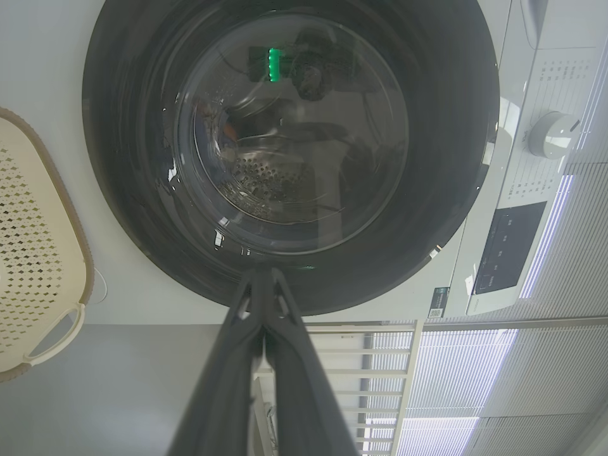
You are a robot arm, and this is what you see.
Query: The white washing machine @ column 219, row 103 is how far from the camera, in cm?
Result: 39.1 centimetres
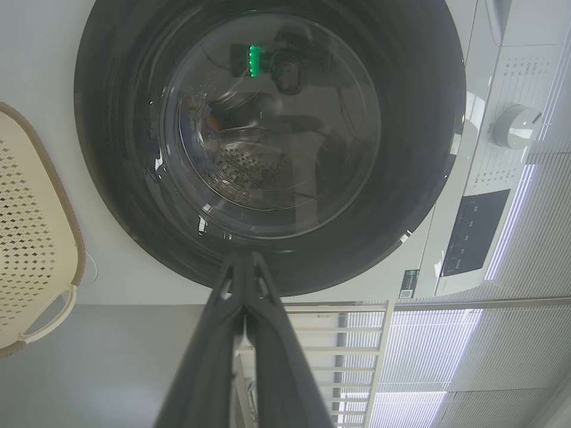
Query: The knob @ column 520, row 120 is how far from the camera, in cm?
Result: 36.3 centimetres
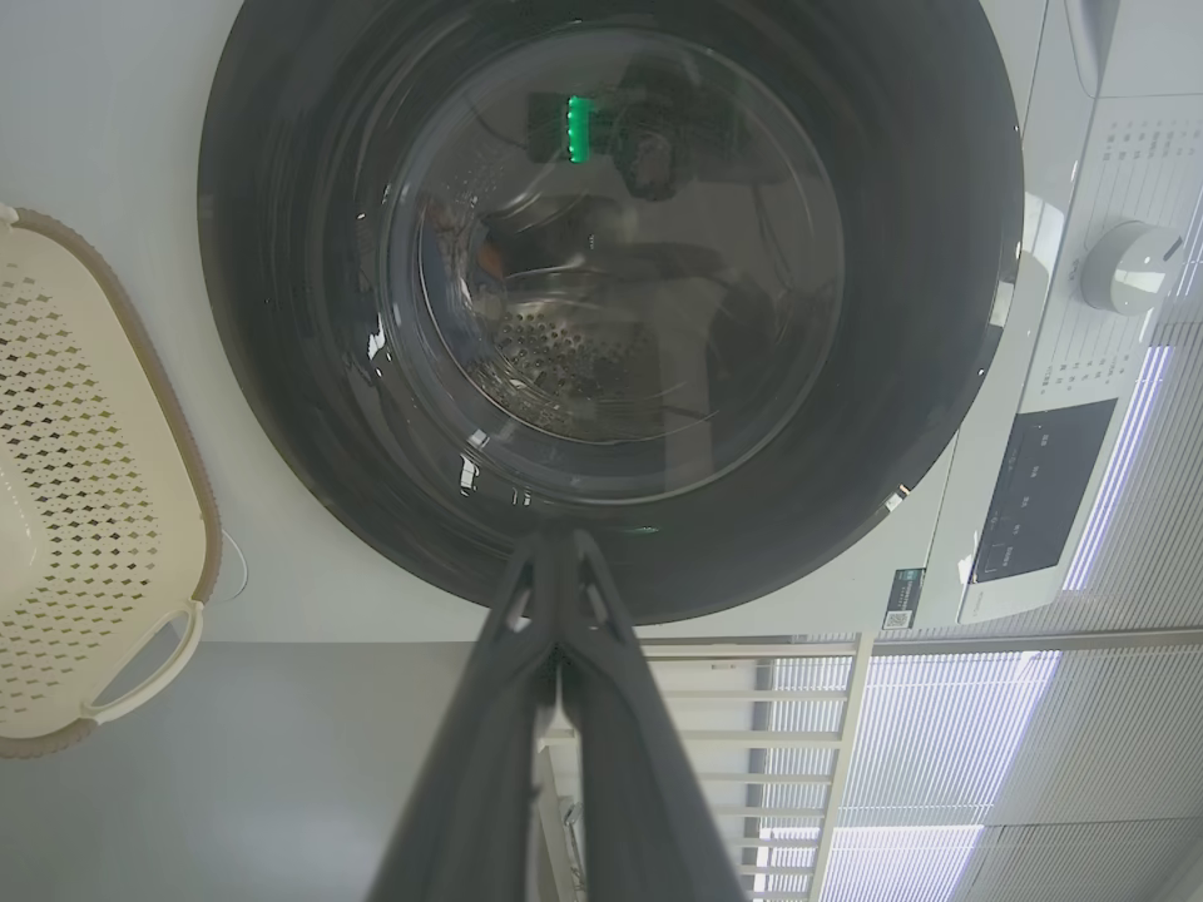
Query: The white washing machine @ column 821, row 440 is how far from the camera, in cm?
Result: 41.7 centimetres
